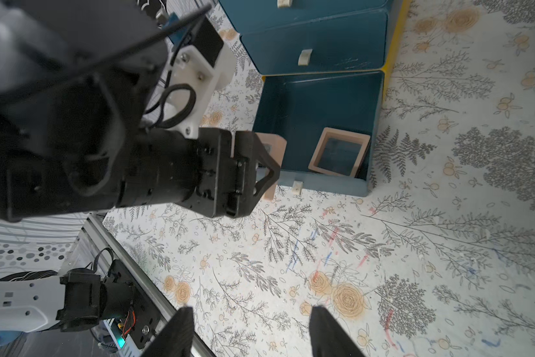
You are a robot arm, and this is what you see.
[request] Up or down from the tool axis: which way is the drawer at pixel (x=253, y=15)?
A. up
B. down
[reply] A
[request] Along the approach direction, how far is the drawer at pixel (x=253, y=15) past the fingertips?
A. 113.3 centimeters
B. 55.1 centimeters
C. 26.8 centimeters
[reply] C
